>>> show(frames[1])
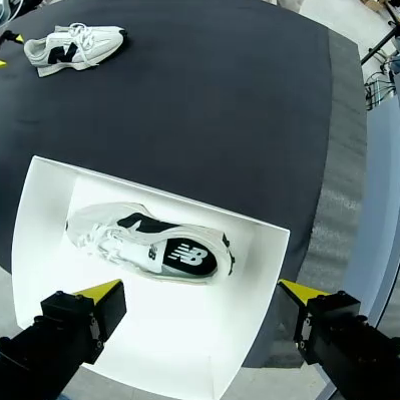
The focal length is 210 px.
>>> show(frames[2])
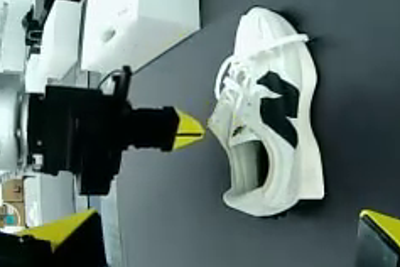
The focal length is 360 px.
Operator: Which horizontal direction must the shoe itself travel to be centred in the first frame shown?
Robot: Right.
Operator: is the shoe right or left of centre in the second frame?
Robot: Right.
